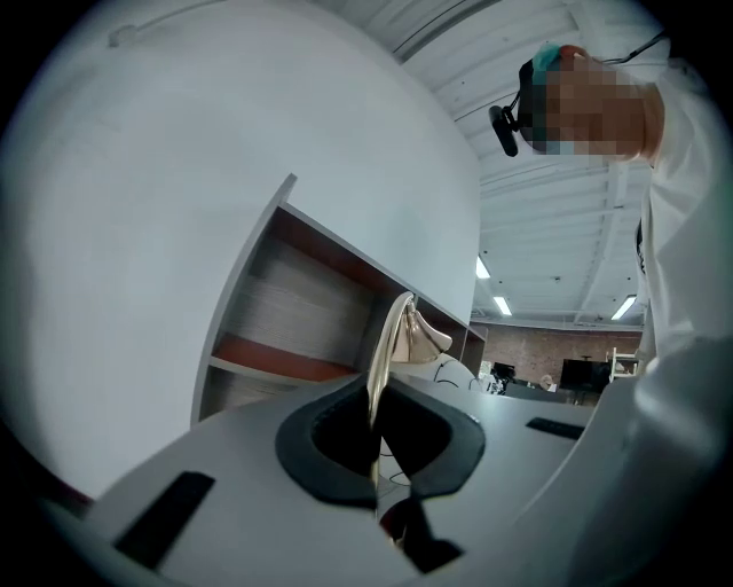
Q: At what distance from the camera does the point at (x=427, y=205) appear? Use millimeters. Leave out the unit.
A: 618
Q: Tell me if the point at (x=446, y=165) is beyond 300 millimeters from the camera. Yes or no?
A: yes
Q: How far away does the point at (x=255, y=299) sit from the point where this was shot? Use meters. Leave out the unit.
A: 0.299
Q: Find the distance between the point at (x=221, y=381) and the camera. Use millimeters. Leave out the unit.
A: 253
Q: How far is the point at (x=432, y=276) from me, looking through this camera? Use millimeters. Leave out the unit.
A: 628
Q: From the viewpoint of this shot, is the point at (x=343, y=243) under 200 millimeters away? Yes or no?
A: no
